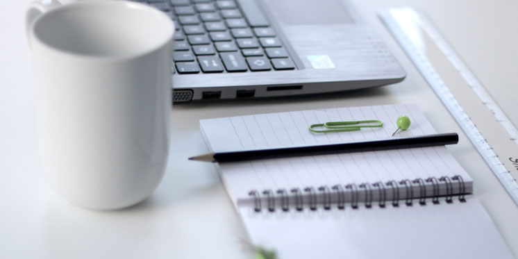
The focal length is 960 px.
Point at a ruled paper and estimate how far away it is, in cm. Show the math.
Position in the image: (327, 162)
Endpoints: (210, 148), (454, 158)
Span in pixels = √((454 - 210)² + (158 - 148)²) = 244 px
True span ≈ 15.6 cm
Depth = focal length × true span / span in pixels = 960 × 15.6 / 244 = 61.4 cm
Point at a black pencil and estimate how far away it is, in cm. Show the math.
Position in the image: (332, 148)
Endpoints: (189, 158), (457, 137)
Span in pixels = √((457 - 189)² + (158 - 137)²) = 269 px
True span ≈ 17.1 cm
Depth = focal length × true span / span in pixels = 960 × 17.1 / 269 = 61.0 cm
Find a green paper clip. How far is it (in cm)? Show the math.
Position in the image: (344, 126)
Endpoints: (310, 128), (382, 123)
Span in pixels = √((382 - 310)² + (128 - 123)²) = 72 px
True span ≈ 4.9 cm
Depth = focal length × true span / span in pixels = 960 × 4.9 / 72 = 65.3 cm
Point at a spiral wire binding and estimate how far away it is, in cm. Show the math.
Position in the image: (356, 194)
Endpoints: (254, 200), (464, 187)
Span in pixels = √((464 - 254)² + (200 - 187)²) = 210 px
True span ≈ 12.8 cm
Depth = focal length × true span / span in pixels = 960 × 12.8 / 210 = 58.5 cm
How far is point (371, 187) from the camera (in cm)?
58.8
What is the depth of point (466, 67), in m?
0.75
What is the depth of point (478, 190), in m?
0.62
